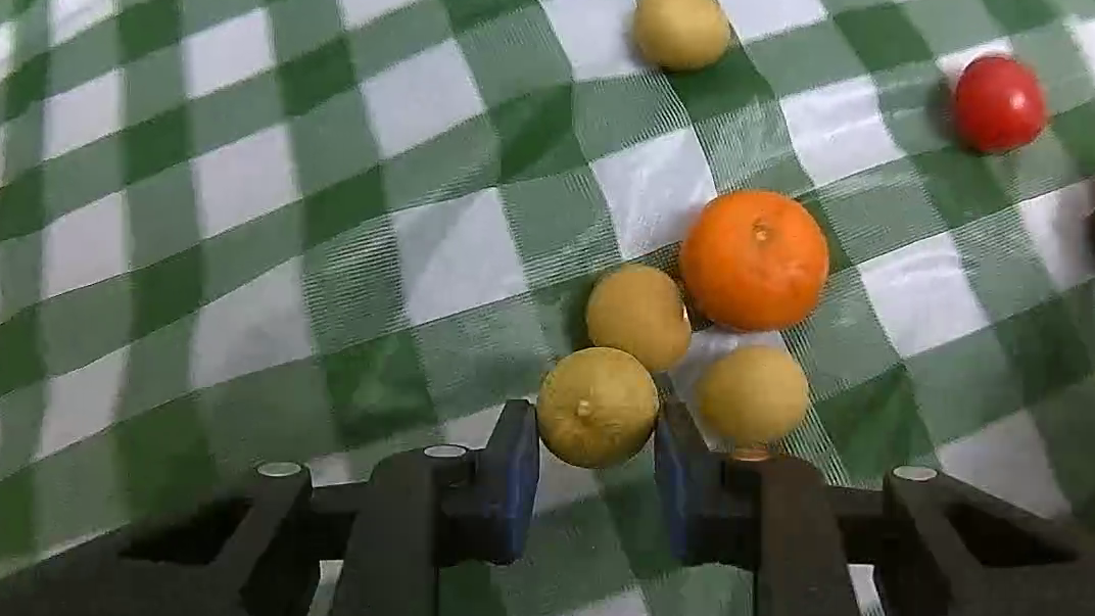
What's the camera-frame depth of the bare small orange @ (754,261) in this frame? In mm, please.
185 millimeters
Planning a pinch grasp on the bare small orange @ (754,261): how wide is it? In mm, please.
39 millimeters
